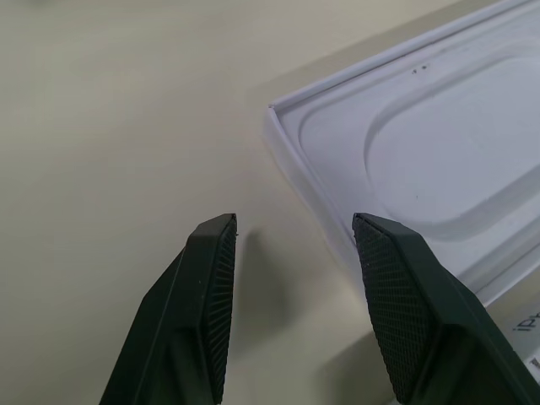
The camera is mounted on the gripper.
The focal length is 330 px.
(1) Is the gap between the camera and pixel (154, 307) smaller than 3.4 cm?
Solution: no
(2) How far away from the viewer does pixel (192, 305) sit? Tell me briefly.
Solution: 6.2 cm.
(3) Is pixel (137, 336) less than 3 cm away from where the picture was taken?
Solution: no
